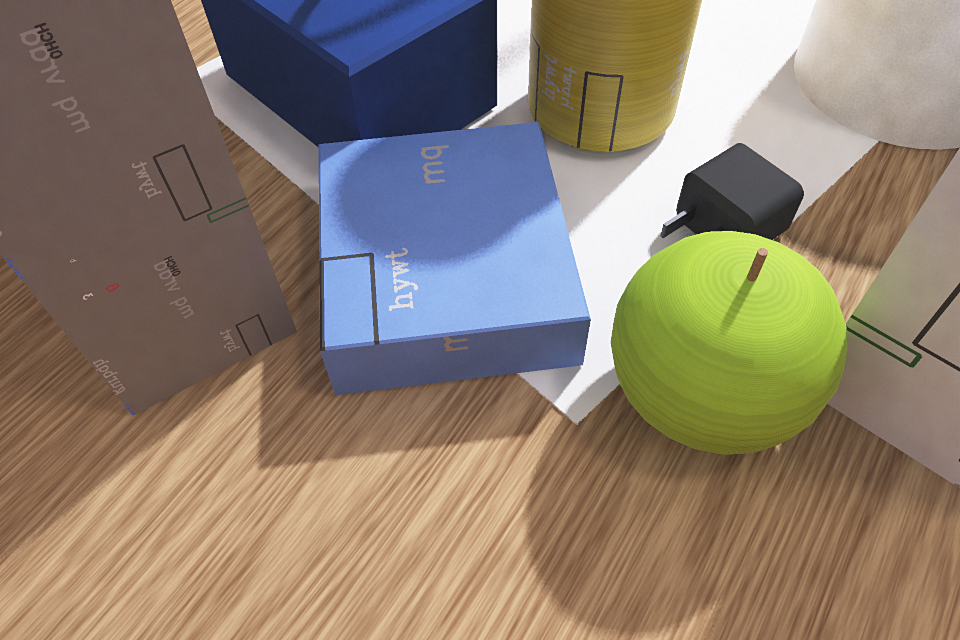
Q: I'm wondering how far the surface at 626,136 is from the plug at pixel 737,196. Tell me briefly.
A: Estimated: 2.2 inches.
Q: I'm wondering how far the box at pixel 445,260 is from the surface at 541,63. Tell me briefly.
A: Estimated: 3.7 inches.
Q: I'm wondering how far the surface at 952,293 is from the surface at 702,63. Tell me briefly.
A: Estimated: 7.5 inches.
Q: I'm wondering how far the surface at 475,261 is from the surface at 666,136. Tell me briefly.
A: Estimated: 4.7 inches.
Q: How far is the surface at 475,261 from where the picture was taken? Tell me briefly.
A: 9.4 inches.
